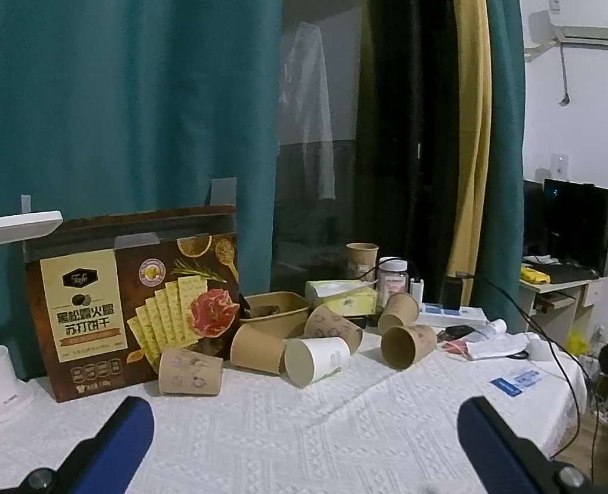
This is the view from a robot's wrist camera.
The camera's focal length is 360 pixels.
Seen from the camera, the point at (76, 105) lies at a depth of 0.465 metres.
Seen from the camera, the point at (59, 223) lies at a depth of 0.372 metres.
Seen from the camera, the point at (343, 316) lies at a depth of 0.686 metres.
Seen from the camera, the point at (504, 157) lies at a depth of 1.081 metres.
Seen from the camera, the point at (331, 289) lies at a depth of 0.698 metres.
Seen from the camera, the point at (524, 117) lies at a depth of 1.408 metres.
